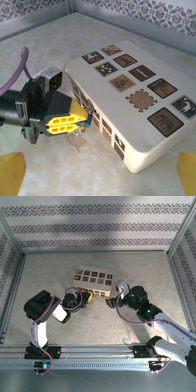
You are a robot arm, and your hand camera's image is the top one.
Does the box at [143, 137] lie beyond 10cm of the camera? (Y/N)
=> Y
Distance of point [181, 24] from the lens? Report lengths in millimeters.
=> That's 500mm.
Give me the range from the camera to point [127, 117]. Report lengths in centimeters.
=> Somewhere near 23.9cm.
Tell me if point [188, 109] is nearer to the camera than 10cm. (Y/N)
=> N
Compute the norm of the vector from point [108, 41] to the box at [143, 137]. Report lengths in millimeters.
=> It's about 427mm.
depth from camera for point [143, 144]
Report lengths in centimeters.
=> Maybe 20.9cm.
